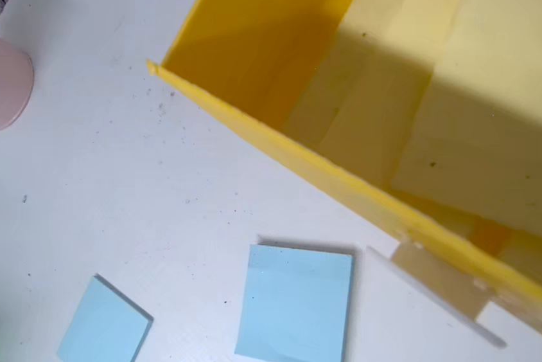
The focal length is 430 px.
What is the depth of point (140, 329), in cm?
35.7
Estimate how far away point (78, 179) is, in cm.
41.8
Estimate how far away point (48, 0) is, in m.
0.482
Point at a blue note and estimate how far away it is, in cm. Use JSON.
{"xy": [295, 301], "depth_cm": 30.2}
